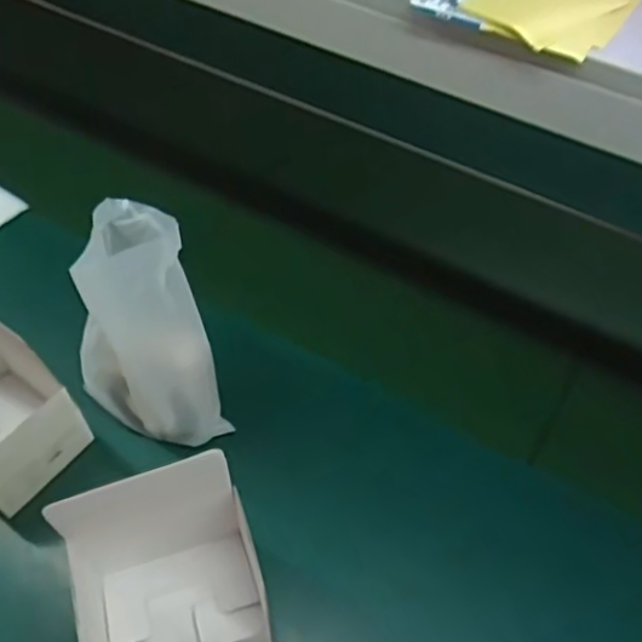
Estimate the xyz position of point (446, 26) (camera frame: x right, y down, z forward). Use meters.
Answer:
(0.080, -0.187, 0.456)

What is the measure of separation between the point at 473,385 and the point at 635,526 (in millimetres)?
341

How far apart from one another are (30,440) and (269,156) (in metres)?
0.595

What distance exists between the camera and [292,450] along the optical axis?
0.764 metres

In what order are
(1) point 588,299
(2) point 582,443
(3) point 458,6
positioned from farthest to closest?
(1) point 588,299
(2) point 582,443
(3) point 458,6

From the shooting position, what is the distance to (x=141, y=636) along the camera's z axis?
0.641 metres

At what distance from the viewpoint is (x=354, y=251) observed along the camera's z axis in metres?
1.108

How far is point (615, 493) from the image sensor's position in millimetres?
766

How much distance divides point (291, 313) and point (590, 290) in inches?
18.23

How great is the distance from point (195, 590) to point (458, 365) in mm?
567

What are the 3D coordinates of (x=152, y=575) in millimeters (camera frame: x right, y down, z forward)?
(-161, 244, 664)

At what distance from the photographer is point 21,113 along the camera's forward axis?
1.164 metres

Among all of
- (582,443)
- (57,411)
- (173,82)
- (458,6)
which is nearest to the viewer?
(458,6)

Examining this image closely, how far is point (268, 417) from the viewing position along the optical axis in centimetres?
77.0

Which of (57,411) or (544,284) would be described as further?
(544,284)

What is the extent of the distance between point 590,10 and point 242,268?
2.555ft

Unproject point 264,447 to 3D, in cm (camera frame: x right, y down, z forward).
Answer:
(-6.1, 13.8, 76.1)

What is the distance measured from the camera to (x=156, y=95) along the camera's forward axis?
3.718 feet

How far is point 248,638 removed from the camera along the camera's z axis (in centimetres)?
62.6

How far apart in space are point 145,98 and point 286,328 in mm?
433

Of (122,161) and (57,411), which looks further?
(122,161)

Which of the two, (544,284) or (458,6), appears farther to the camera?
(544,284)

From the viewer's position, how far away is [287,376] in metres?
0.807
